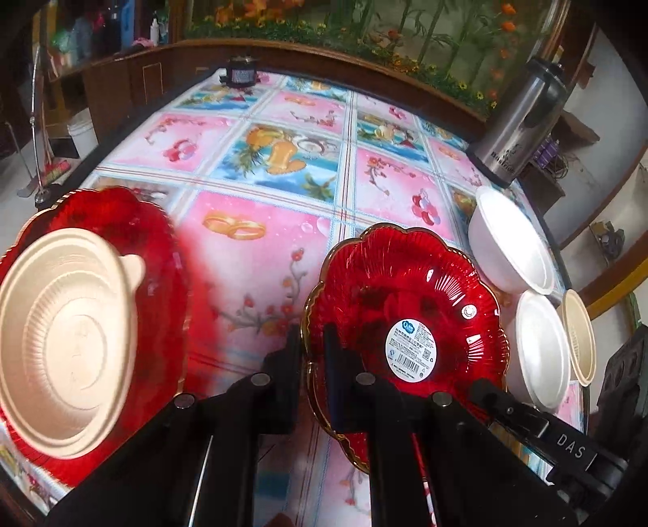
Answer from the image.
Query: Quick check: how far is the spot at pixel (492, 123) from the labelled red plate seen at (405, 320) (inches)? Just the number.
Result: 18.4
Query: depth of the spot at pixel (365, 196)
Answer in inches. Just the number.
Result: 9.9
Query: Depth reading at the spot at pixel (353, 392) (inches)? Just the number.
Result: 2.9
